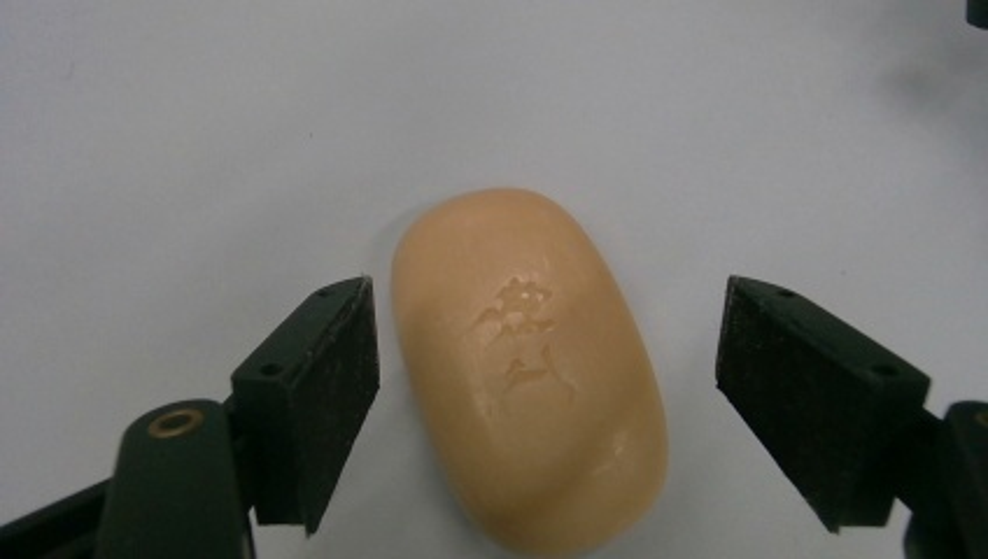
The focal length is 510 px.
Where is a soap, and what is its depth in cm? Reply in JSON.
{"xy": [530, 366], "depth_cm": 11.7}
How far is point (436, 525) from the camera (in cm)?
12.6
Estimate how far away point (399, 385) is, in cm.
13.7
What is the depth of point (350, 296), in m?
0.087
